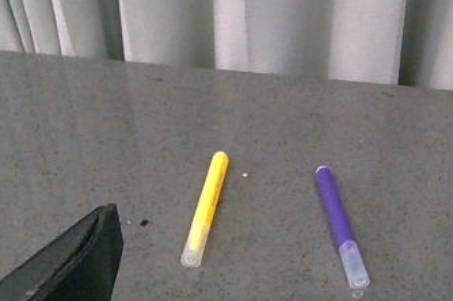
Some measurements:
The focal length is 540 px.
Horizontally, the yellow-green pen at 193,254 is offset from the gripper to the left.
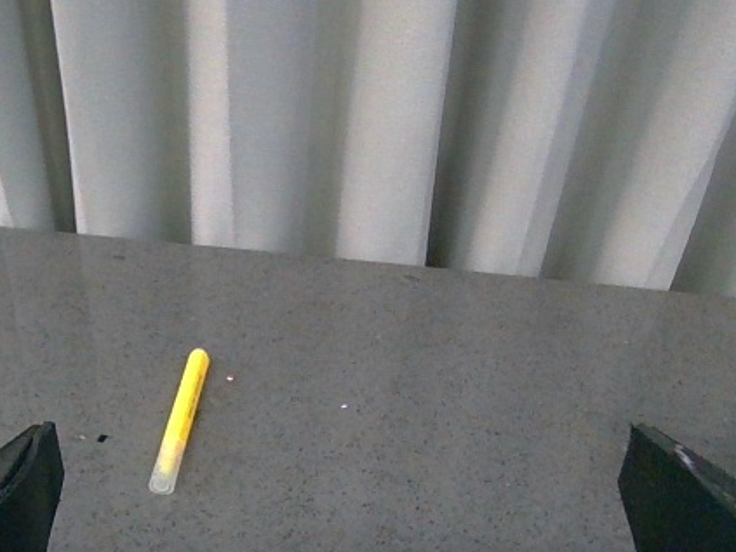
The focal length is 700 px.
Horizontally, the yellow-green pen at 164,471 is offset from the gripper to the left.
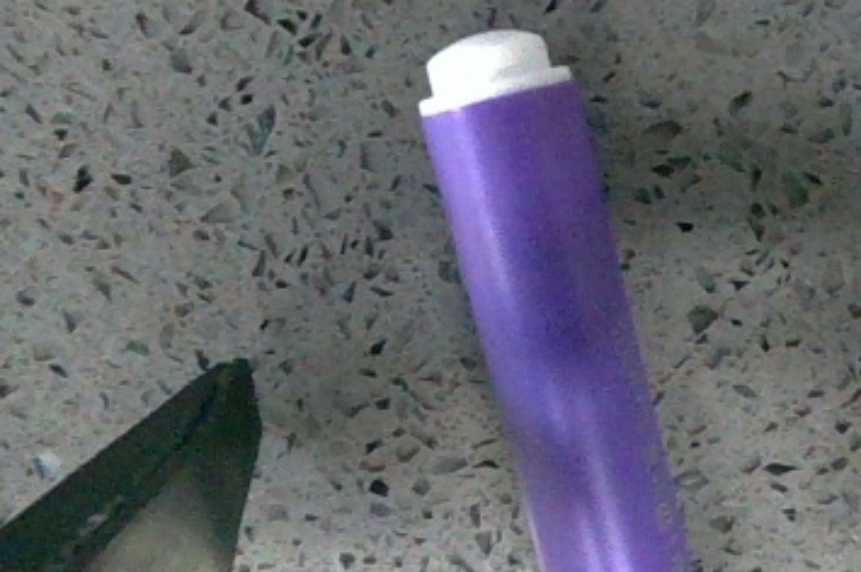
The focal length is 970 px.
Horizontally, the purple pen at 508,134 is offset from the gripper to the left.
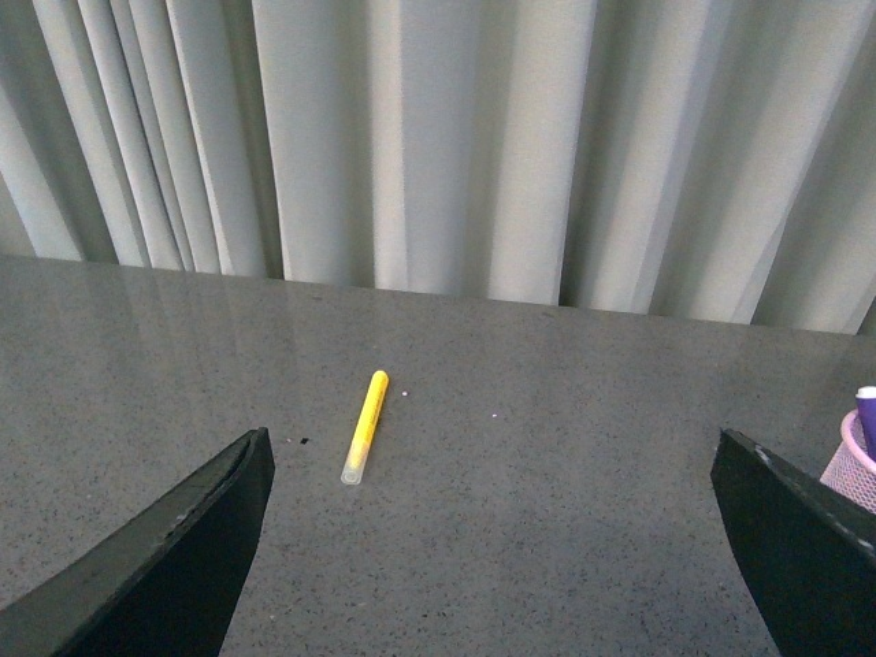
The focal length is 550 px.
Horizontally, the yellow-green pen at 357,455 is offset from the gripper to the left.
